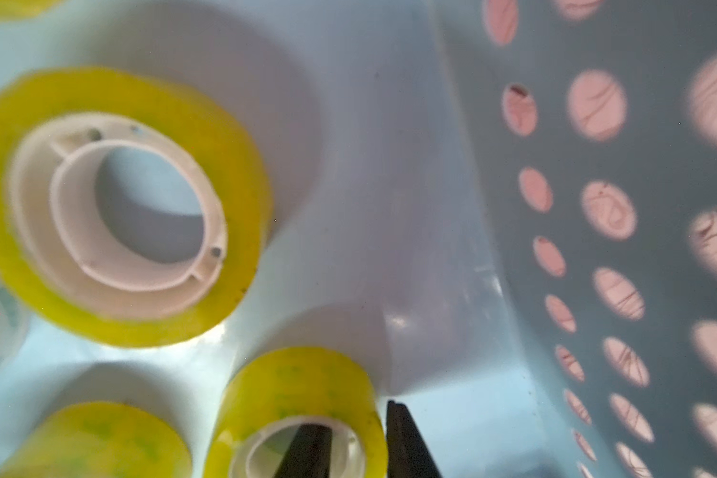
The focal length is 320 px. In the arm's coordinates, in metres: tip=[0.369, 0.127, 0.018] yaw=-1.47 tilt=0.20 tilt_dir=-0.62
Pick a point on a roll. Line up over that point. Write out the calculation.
Roll: pixel (46, 131)
Where the gripper would land: (360, 424)
Gap right in the image ~ -0.056 m
Gap up in the image ~ 0.077 m
Image right, in the arm's axes = (cos(yaw), sin(yaw)) = (cos(-1.47), sin(-1.47)) = (0.101, -0.995)
Image up, in the arm's axes = (-sin(yaw), cos(yaw)) = (0.995, 0.101)
Move = gap right * image right + gap up * image up = -0.056 * (0.101, -0.995) + 0.077 * (0.995, 0.101) = (0.071, 0.063) m
Goal = tip + move = (0.369, 0.127) + (0.071, 0.063) = (0.440, 0.190) m
Length of the move = sqrt(0.071**2 + 0.063**2) = 0.095 m
Lined up to begin with (within 0.02 m)? 0.095 >= 0.02, so no
